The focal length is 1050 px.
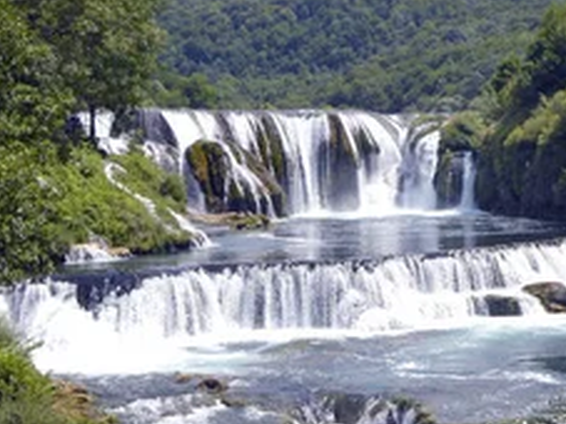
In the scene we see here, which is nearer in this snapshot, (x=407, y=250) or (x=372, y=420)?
(x=372, y=420)

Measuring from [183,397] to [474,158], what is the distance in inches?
1895

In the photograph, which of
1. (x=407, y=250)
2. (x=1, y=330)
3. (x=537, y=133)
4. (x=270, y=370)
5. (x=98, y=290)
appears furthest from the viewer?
(x=537, y=133)

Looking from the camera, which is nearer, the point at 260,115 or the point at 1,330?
the point at 1,330

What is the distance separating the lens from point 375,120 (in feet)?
246

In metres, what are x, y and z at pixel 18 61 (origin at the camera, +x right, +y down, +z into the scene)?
(-3.95, -2.26, 17.19)

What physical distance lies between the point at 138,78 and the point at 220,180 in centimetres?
3762

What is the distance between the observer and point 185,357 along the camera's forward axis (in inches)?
1238

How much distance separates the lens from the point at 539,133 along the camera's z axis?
201 ft

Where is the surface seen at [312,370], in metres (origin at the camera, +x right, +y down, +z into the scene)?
(0.82, 4.32, 28.79)

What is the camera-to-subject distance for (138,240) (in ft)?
156

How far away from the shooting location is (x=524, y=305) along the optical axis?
120ft

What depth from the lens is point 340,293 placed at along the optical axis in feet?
117

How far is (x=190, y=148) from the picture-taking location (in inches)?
2491

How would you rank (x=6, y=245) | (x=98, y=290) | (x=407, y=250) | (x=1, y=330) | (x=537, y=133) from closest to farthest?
1. (x=6, y=245)
2. (x=1, y=330)
3. (x=98, y=290)
4. (x=407, y=250)
5. (x=537, y=133)

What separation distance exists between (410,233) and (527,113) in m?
16.9

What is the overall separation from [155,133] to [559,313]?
109 feet

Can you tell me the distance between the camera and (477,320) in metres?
35.9

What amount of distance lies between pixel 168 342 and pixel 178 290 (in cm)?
200

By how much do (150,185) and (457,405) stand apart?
1290 inches

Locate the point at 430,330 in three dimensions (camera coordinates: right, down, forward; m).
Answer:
(4.83, 3.90, 34.42)

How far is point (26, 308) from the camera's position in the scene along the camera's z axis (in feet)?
112

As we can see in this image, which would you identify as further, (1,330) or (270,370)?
(270,370)
